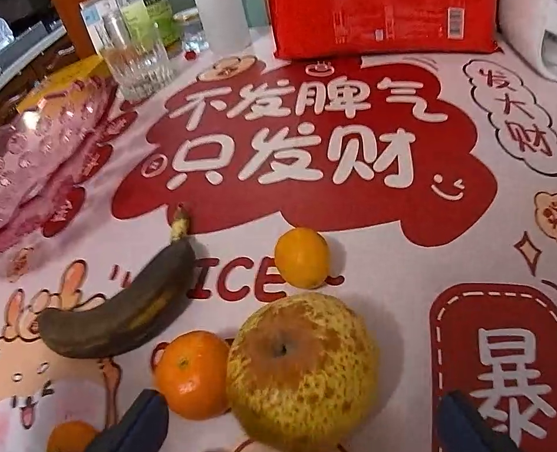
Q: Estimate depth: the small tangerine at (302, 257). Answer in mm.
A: 195 mm
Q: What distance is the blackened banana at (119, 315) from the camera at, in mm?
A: 192 mm
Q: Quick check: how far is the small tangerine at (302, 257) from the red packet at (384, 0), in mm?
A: 332 mm
